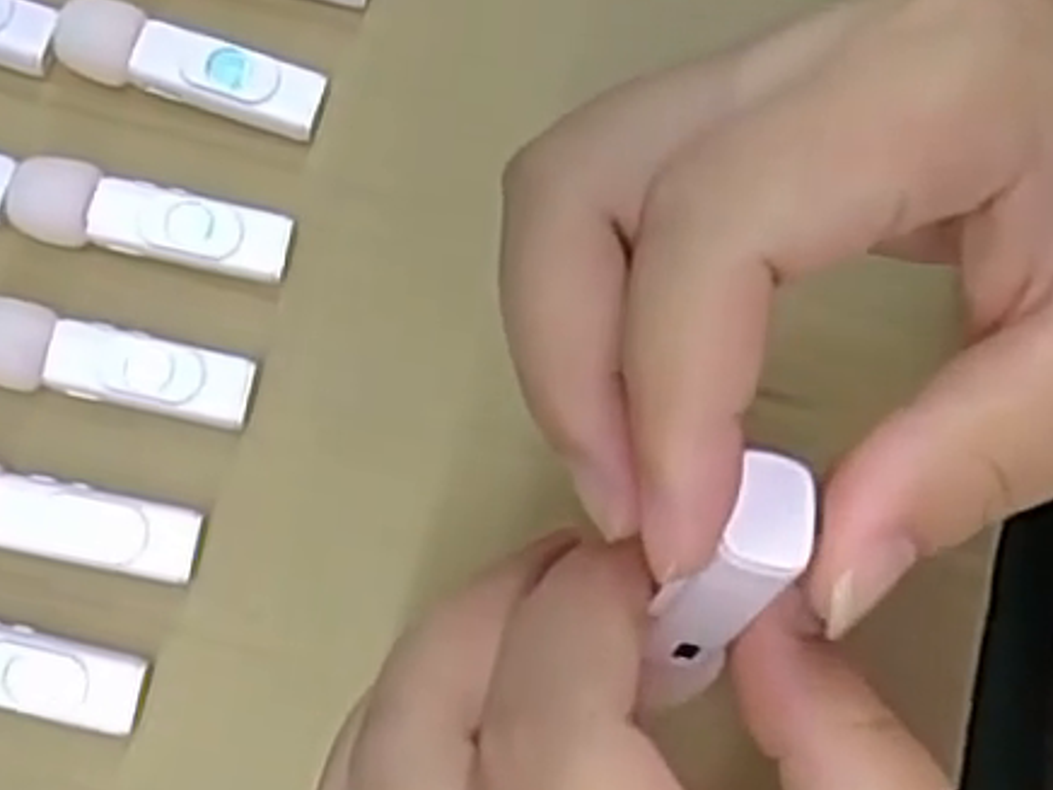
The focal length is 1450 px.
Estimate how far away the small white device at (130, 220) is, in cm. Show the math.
Endpoints: (7, 190), (289, 252)
Actual size ~ 6.6 cm
Size in pixels = sqrt((289 - 7)**2 + (252 - 190)**2) = 289 px
Depth = focal length * actual size / size in pixels = 1450 * 6.6 / 289 = 33.1 cm
